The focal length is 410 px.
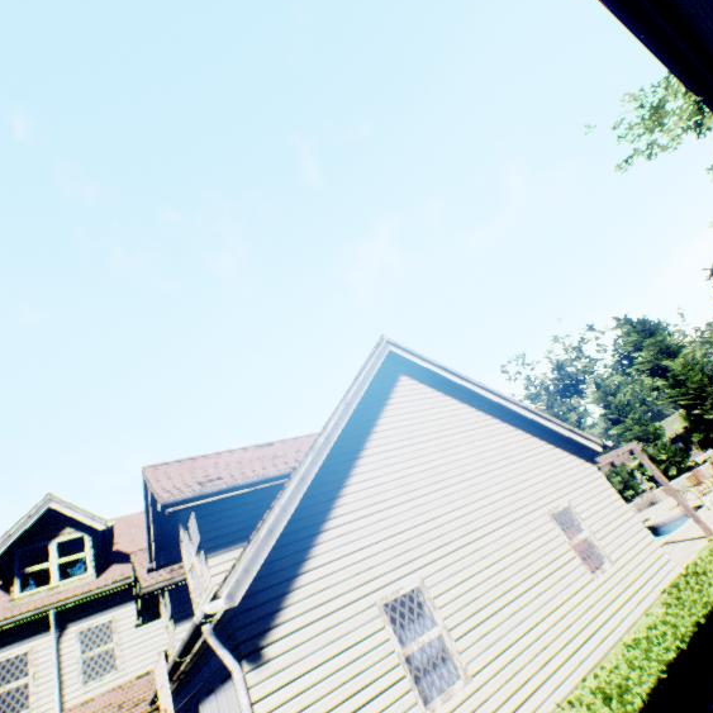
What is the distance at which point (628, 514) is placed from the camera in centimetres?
1035

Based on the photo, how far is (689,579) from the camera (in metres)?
8.61

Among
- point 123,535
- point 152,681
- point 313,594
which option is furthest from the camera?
point 123,535

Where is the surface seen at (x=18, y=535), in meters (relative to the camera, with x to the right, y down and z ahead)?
(-10.70, 5.68, 12.87)

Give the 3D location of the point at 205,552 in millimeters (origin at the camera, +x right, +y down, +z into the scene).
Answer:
(-2696, 3536, 7222)

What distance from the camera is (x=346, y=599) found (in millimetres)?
6151

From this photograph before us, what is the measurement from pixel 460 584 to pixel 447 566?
13.7 inches

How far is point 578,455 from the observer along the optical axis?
36.9 ft

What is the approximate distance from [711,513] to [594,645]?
38.1ft

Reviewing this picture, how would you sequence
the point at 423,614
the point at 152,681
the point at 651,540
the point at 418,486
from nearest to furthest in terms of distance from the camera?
1. the point at 423,614
2. the point at 418,486
3. the point at 651,540
4. the point at 152,681

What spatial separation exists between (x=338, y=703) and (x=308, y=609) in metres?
1.17

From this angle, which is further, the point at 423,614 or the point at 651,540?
the point at 651,540

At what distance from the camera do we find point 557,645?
23.1 feet

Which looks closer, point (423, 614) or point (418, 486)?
point (423, 614)

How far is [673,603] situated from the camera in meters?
7.68

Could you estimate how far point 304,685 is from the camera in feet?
17.1

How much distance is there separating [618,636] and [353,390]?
709 centimetres

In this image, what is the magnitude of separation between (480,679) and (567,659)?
2.00 meters

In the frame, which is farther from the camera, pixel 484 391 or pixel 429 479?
pixel 484 391

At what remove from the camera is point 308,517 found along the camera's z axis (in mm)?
6824

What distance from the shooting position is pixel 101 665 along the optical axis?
13.6 metres

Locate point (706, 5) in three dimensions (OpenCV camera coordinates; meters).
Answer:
(4.11, -4.11, 4.81)

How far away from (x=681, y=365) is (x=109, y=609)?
40217mm
